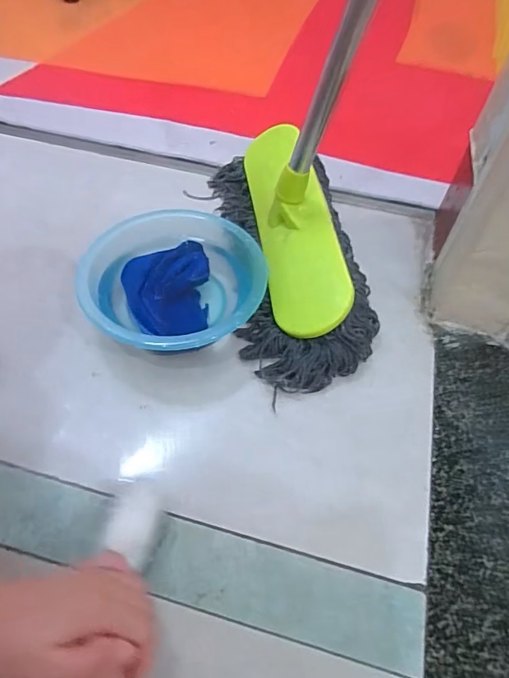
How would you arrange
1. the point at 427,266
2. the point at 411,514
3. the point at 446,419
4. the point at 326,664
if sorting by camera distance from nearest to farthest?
the point at 326,664 → the point at 411,514 → the point at 446,419 → the point at 427,266

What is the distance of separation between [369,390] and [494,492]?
14.8 cm

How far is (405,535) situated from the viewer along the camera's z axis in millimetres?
406

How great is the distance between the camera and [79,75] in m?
0.81

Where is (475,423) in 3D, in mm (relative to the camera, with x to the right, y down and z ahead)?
(229, 87, 477)

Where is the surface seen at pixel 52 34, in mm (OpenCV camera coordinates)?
(-510, -766, 1133)

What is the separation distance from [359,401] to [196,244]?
10.39 inches

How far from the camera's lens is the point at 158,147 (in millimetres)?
728

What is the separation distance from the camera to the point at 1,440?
441mm

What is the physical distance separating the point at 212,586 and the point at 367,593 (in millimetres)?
127

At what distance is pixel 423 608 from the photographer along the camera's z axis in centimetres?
37.6

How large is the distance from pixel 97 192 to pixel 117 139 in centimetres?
12.2

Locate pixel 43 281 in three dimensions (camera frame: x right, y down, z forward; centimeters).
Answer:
(-26.8, -7.4, 58.2)

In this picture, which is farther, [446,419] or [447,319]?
[447,319]

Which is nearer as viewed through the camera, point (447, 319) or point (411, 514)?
point (411, 514)

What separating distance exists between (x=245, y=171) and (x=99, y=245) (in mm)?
257

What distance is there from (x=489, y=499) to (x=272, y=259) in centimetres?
33.7

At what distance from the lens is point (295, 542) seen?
0.40 metres

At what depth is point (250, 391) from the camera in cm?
48.6

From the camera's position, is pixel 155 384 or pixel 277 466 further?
pixel 155 384

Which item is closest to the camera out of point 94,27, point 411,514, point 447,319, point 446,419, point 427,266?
point 411,514

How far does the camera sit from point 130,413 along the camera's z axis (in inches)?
18.27

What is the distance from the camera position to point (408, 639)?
0.36m
